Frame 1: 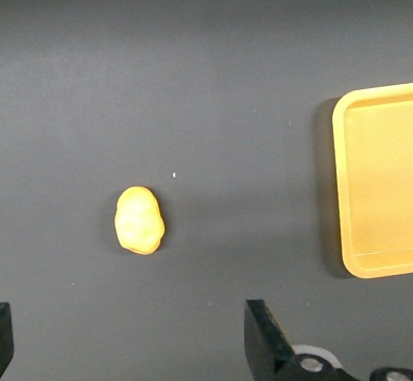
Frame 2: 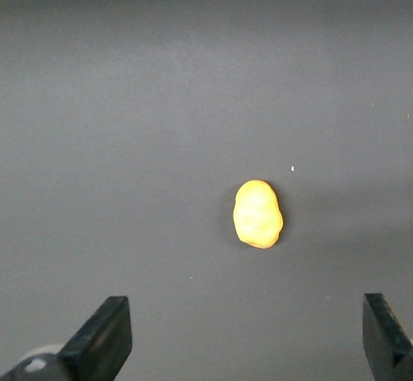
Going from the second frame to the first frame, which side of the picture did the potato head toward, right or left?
Left.
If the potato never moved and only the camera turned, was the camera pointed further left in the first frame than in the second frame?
No.
